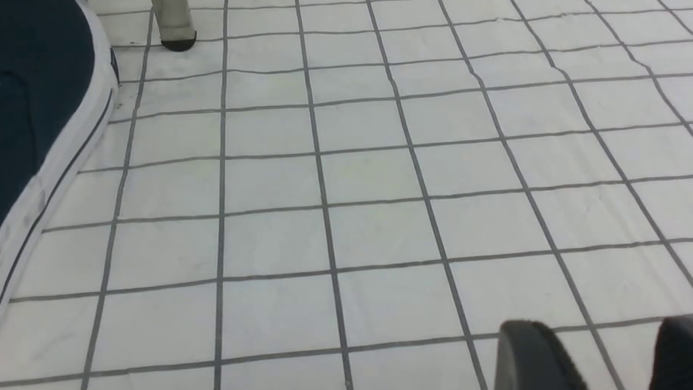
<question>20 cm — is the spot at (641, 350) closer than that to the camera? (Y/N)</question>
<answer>N</answer>
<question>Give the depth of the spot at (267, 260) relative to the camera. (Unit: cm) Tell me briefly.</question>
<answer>From the lens, the spot at (267, 260) is about 31.6 cm away.</answer>
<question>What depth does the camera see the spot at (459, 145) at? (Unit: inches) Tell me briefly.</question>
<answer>Along the camera's viewing axis, the spot at (459, 145) is 14.9 in out.</answer>
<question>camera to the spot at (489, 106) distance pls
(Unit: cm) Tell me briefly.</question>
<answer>Seen from the camera, the spot at (489, 106) lies at a depth of 40.5 cm.</answer>
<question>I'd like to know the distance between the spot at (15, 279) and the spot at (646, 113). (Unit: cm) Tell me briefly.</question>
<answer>Measured in 3D, the distance from the spot at (15, 279) to the spot at (646, 113) is 34.3 cm.</answer>
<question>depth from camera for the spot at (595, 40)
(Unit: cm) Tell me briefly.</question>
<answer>The spot at (595, 40) appears at a camera distance of 45.8 cm.</answer>
